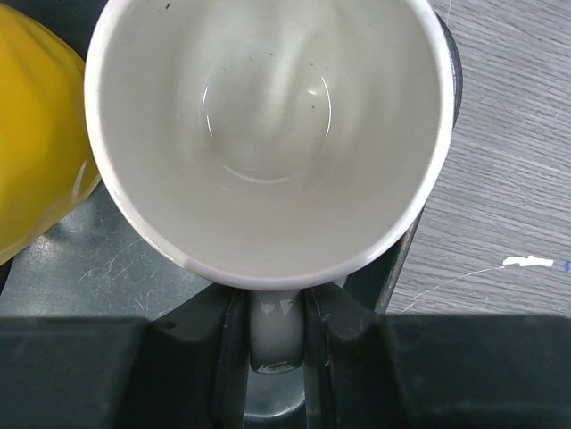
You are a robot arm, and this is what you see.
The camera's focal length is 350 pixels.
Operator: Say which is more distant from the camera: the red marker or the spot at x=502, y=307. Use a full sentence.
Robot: There isn't a red marker in this view.
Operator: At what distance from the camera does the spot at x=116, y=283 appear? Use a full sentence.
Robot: From the viewpoint of this photo, the spot at x=116, y=283 is 173 millimeters away.
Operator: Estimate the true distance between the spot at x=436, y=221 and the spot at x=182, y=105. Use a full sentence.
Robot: Going straight from the spot at x=436, y=221 to the spot at x=182, y=105 covers 137 millimeters.
